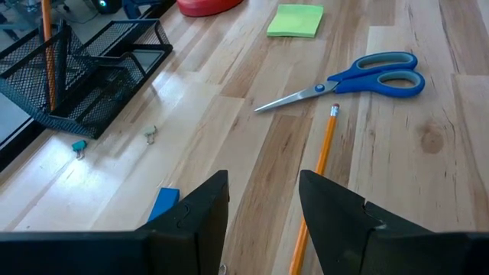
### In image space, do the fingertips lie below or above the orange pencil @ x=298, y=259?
above

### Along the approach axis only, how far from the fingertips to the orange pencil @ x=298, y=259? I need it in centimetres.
4.7 centimetres

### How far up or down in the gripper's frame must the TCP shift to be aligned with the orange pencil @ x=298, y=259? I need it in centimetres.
down by 9.3 centimetres

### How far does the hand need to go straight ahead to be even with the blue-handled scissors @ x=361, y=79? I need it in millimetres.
190 millimetres

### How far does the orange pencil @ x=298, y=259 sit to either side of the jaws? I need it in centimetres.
right by 2.9 centimetres

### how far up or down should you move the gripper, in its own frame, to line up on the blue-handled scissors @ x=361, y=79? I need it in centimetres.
up by 2.5 centimetres

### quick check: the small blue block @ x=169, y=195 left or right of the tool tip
left

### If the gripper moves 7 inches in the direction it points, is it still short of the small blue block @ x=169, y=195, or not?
no

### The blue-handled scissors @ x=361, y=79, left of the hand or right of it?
right

